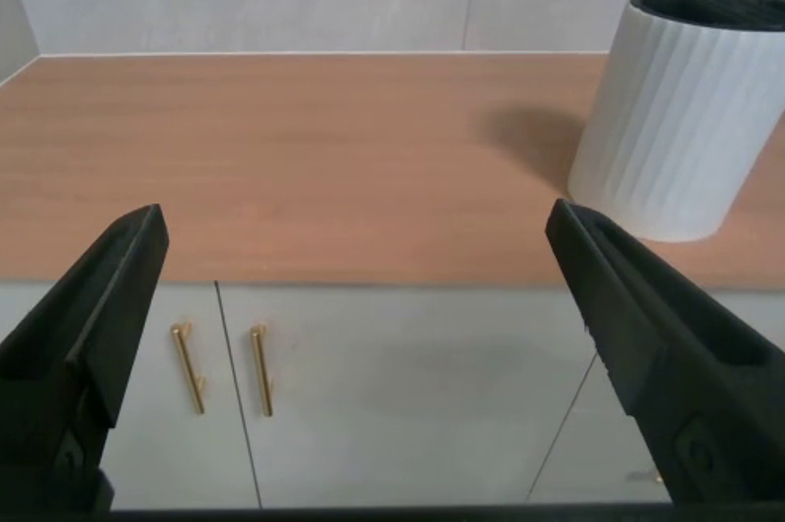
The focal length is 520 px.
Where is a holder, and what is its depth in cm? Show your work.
Location: (698, 109)
Endpoints: (609, 59), (765, 143)
Size in the image = √((765 − 609)² + (143 − 59)²) = 177 px
Actual size ≈ 14.6 cm
Depth = focal length × actual size ÷ size in the image = 520 × 14.6 ÷ 177 = 42.9 cm
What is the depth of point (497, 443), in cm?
69.4
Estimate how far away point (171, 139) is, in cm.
69.0
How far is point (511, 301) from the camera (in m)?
0.50
